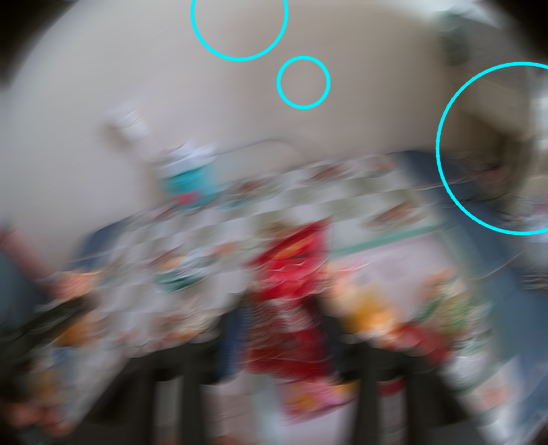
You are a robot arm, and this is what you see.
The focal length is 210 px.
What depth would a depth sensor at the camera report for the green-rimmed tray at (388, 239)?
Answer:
~26.9 cm
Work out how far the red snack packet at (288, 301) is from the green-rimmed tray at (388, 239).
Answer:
~23.0 cm
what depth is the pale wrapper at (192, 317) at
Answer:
~26.1 cm
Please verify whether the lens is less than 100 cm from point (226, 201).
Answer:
yes
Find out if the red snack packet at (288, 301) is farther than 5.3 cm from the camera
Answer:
yes
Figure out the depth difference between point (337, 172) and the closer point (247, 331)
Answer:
~32.8 cm
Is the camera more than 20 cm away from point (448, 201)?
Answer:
yes
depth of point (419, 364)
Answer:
~5.5 cm
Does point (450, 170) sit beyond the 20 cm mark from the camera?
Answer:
yes
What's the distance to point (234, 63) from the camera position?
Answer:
~30.9 cm
